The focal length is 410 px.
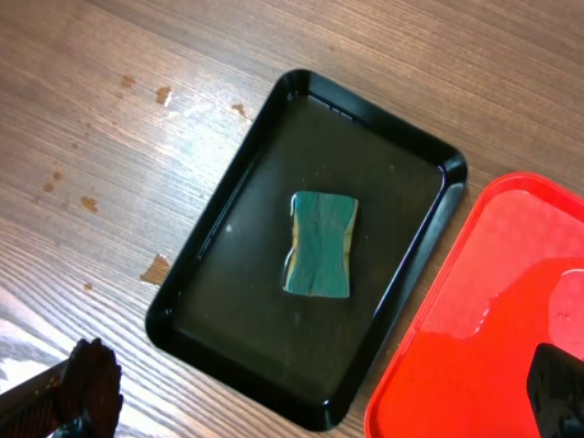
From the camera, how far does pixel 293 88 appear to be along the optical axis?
1.289 feet

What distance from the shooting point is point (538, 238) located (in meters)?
0.375

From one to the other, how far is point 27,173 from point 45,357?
0.172 meters

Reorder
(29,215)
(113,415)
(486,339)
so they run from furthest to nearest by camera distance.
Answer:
(29,215) > (486,339) > (113,415)

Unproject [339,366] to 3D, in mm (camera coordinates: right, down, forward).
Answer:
(44, 135, 376)

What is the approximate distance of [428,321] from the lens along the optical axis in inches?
14.76

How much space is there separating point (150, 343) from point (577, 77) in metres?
0.486

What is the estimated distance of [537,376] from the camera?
0.289 ft

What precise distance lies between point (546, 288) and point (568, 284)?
2.1cm

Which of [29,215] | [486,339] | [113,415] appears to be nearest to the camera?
[113,415]

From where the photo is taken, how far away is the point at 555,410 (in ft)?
0.264

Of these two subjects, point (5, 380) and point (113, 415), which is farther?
point (5, 380)

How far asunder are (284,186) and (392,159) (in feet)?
0.348

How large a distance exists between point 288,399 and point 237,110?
0.274 m

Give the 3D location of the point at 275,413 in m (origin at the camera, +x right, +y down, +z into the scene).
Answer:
(-0.013, 0.163, 0.347)

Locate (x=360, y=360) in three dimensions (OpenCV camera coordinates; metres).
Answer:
(0.064, 0.130, 0.374)

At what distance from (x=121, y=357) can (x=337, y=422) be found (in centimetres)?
20.6

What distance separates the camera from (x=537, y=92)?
1.275 ft

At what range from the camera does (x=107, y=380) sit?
3.73 inches

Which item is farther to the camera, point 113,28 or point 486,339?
point 113,28

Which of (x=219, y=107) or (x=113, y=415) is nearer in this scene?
(x=113, y=415)

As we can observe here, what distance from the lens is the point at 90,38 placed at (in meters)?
0.418

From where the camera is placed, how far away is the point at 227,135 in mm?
402
